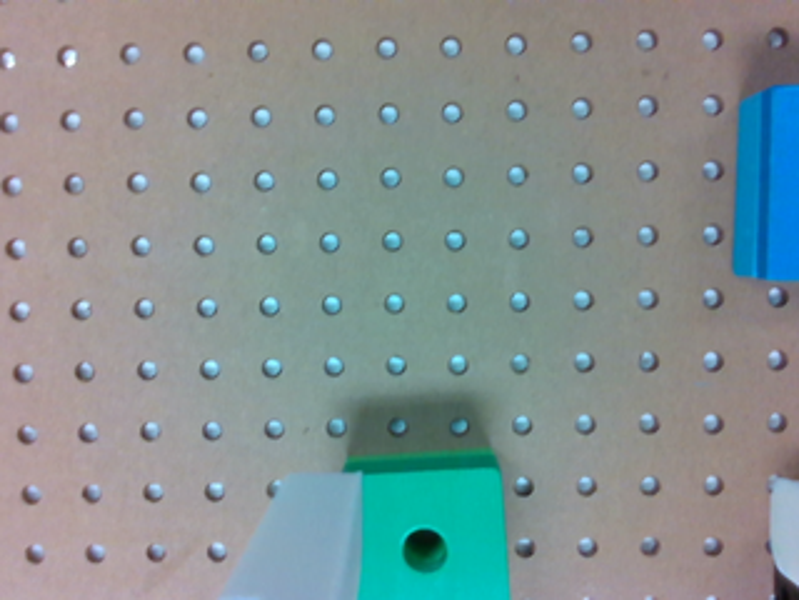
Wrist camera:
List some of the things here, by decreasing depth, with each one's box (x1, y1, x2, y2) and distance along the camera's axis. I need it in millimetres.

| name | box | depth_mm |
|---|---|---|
| green block | [345, 450, 509, 600] | 275 |
| blue block | [734, 85, 799, 280] | 272 |

